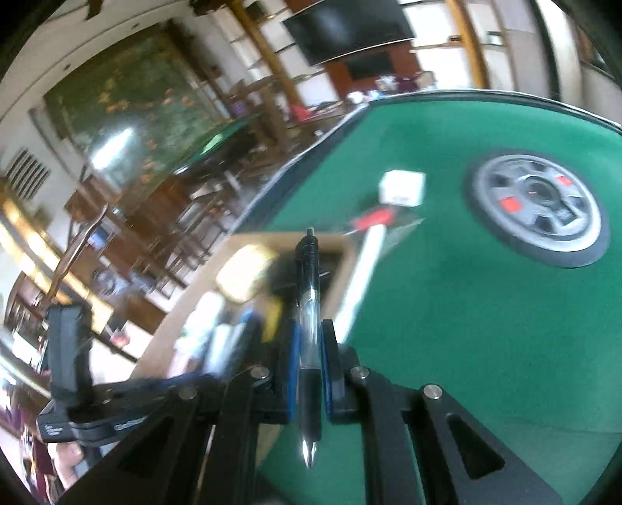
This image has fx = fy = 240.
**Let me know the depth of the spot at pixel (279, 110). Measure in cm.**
approximately 122.5 centimetres

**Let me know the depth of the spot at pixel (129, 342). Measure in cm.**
approximately 182.2 centimetres

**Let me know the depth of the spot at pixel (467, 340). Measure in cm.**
approximately 15.2 centimetres

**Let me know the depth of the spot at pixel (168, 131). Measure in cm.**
approximately 233.7 centimetres

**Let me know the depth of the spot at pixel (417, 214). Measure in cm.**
approximately 25.8 centimetres

